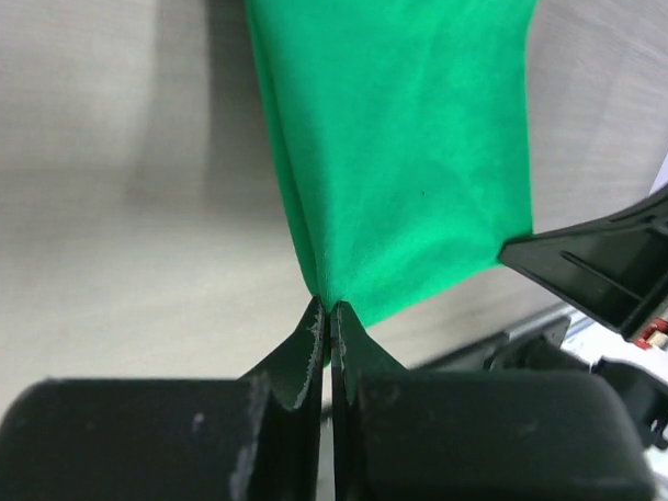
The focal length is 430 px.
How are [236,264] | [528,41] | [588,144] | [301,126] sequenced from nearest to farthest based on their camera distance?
[301,126], [236,264], [528,41], [588,144]

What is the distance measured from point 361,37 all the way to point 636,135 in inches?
17.45

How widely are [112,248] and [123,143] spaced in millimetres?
40

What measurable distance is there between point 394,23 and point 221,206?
113 millimetres

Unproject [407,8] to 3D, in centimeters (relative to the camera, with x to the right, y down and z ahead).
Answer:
(3.4, -11.1, 19.6)

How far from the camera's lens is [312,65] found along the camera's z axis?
0.172 metres

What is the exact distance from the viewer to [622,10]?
1.121 feet

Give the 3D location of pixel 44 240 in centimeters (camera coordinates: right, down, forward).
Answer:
(-10.0, -0.3, 14.9)

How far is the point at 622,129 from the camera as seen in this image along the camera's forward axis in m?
0.442

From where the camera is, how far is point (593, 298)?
255 mm

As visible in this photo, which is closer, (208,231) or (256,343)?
(208,231)

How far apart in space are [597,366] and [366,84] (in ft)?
1.429

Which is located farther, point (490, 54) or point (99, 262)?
point (490, 54)

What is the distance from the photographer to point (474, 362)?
432 millimetres

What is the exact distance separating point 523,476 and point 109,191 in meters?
0.162

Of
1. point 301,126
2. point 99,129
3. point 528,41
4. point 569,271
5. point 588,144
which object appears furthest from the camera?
point 588,144

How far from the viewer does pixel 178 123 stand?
6.39 inches

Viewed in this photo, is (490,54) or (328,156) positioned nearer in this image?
(328,156)

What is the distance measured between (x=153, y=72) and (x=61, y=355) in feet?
0.374

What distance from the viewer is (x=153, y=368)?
0.198 metres

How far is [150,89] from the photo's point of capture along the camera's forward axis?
15.2 centimetres

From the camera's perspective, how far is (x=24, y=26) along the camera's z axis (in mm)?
125

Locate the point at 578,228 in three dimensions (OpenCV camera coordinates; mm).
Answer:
(148, -13, 257)
